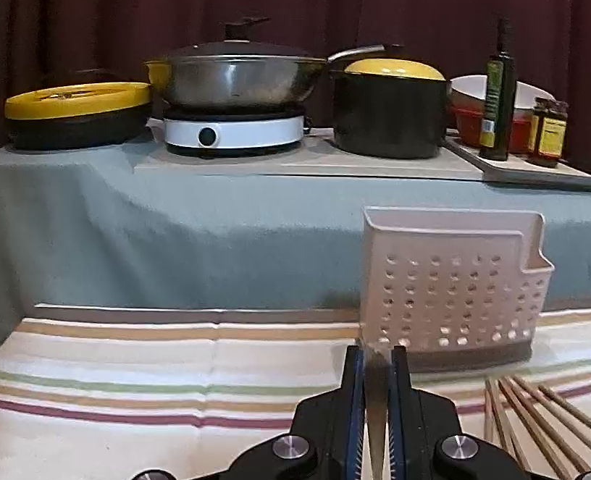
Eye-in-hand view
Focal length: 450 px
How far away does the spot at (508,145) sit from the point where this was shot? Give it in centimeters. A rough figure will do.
roughly 74 cm
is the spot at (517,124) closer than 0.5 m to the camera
no
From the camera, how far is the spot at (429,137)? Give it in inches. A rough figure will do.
roughly 30 in
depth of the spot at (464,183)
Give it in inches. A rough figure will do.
roughly 27 in
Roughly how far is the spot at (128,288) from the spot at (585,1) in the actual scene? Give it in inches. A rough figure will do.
roughly 49 in
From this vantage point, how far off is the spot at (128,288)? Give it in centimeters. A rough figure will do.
roughly 63 cm
